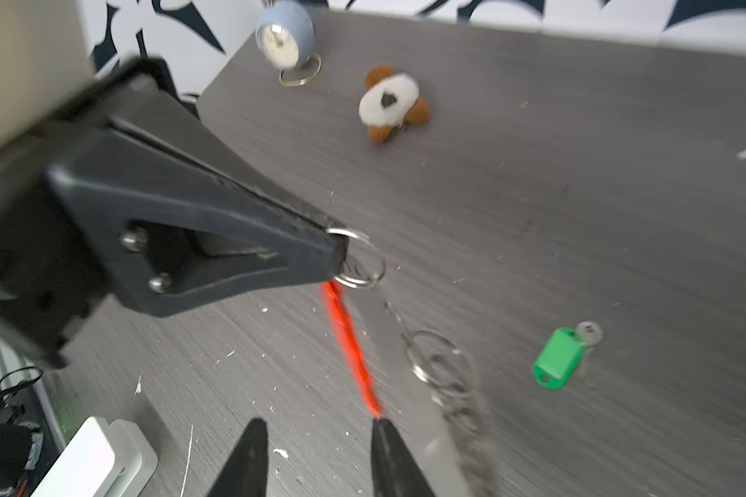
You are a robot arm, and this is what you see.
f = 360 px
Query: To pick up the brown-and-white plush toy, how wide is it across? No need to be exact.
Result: about 3in
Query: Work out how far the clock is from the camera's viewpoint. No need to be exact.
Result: about 21in
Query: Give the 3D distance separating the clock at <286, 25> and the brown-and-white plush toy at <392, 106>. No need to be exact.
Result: about 8in
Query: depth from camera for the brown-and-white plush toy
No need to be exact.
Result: about 17in
